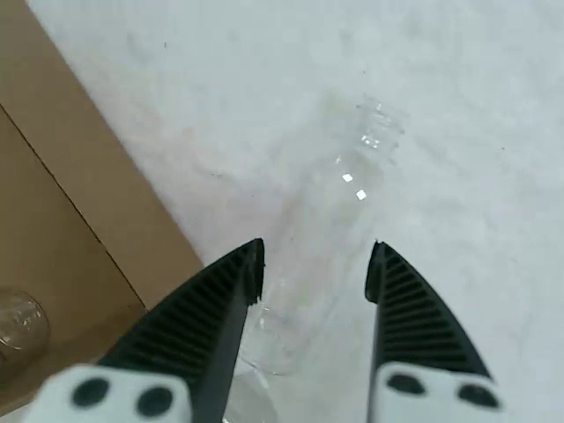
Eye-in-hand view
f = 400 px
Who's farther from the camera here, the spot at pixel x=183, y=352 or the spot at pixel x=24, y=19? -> the spot at pixel x=24, y=19
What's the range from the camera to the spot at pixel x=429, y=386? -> approx. 3.0in
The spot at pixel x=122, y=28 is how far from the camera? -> approx. 7.1in
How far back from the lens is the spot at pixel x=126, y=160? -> approx. 7.3in
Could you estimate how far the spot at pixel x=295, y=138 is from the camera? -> approx. 6.9in
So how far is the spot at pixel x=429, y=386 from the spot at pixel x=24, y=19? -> approx. 8.5in
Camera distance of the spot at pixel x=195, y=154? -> approx. 7.4in
